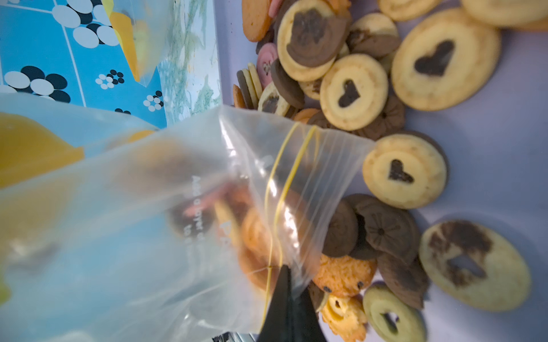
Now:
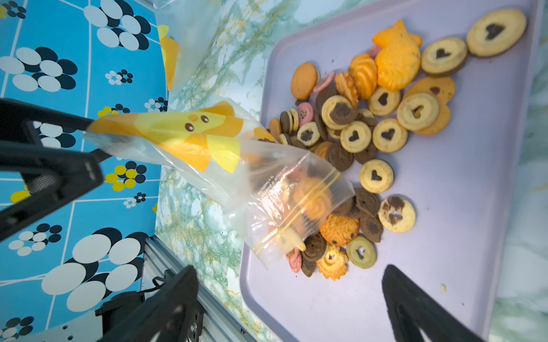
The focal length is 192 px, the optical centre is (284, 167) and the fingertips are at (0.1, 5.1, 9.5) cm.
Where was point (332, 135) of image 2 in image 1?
[311, 94]
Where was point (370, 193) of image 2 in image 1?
[392, 208]
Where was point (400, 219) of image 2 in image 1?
[479, 278]
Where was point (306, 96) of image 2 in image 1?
[265, 31]
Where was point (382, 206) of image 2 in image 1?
[428, 240]
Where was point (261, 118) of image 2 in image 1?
[223, 91]
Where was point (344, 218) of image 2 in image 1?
[347, 256]
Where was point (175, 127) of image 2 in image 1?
out of view
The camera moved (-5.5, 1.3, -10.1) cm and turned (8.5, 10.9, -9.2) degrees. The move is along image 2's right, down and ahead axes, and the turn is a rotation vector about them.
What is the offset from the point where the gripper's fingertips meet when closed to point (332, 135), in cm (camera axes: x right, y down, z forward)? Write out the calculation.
Same point in image 1: (311, 94)
Lens distortion: small
Without the rotation = (311, 94) rotated by (-8.5, -10.9, 9.2) degrees = (283, 128)
Shift in x = 283 − 332 = -49 px
Pixels from centre = 283 − 284 = -1 px
Depth = (focal length × move right − pixels from centre × move ahead) ÷ shift = (192 × (-5.5) − (-1) × (-10.1)) ÷ (-49) = (-1056 − 10.1) ÷ (-49) = -1066.1 ÷ (-49) = 21.8 cm
Right of the camera ≈ 5.5 cm
Down from the camera ≈ -3.4 cm
From the fingertips = (right, down, depth) − fingertips = (5.5, -3.4, 21.8) − (0.1, 5.1, 9.5) = (5.4, -8.5, 12.3) cm
If I closed now, would that point be between the fingertips? no
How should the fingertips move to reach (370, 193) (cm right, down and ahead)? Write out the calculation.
Same point in image 1: (392, 208)
Lens distortion: small
Without the rotation = (392, 208) rotated by (-8.5, -10.9, 9.2) degrees = (342, 248)
Shift in y = 248 − 193 = 55 px
Pixels from centre = 248 − 167 = 81 px
Depth = (focal length × move down − pixels from centre × move ahead) ÷ shift = (192 × 1.3 − 81 × (-10.1)) ÷ 55 = (249.6 − (-818.1)) ÷ 55 = 1067.7 ÷ 55 = 19.4 cm
Right of the camera ≈ 8.7 cm
Down from the camera ≈ 2.4 cm
From the fingertips = (right, down, depth) − fingertips = (8.7, 2.4, 19.4) − (0.1, 5.1, 9.5) = (8.6, -2.7, 9.9) cm
If I closed now, would that point be between the fingertips? no
